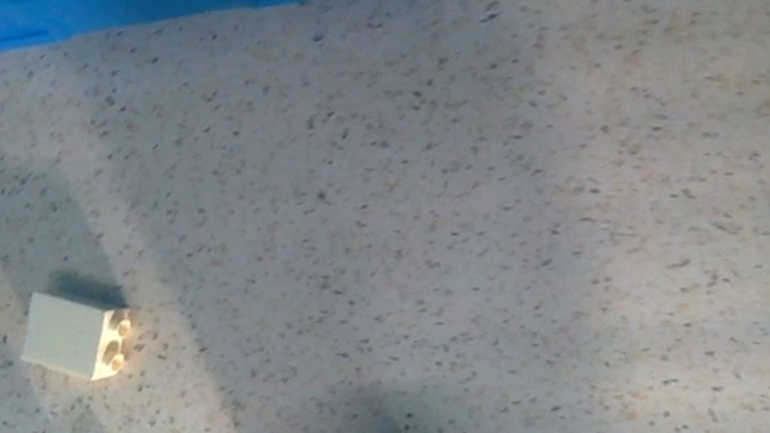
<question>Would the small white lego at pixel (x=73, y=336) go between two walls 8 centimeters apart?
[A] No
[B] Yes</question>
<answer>[B]</answer>
